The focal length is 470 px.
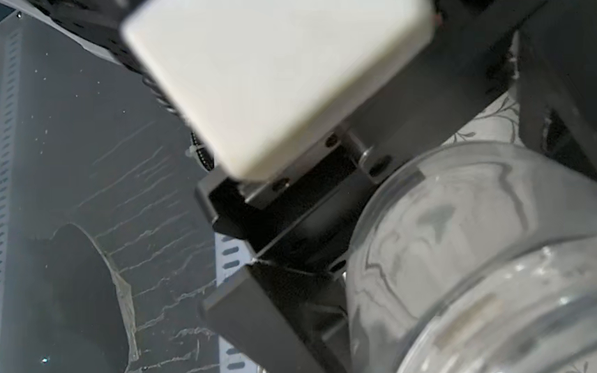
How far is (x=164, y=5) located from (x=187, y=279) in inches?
15.53

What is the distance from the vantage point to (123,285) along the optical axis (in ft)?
1.592

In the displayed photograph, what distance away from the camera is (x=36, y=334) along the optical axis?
1.828 feet

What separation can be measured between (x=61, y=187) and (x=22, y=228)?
0.080 m

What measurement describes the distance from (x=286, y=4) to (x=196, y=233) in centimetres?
39.7

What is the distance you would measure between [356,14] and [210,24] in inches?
0.67

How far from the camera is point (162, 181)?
1.586ft

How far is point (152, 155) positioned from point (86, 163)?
10.7cm

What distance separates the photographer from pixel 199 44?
0.059 m

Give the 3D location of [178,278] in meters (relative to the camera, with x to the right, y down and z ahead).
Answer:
(-0.102, 0.078, 0.442)

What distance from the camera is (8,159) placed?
0.677 metres

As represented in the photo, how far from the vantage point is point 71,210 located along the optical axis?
1.857 feet

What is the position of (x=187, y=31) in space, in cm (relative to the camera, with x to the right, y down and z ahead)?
(-1.2, -1.7, 5.9)

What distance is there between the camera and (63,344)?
1.714ft

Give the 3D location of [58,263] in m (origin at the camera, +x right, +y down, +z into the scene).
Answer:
(-0.251, 0.080, 0.561)

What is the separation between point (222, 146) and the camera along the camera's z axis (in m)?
0.060

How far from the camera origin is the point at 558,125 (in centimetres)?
11.5
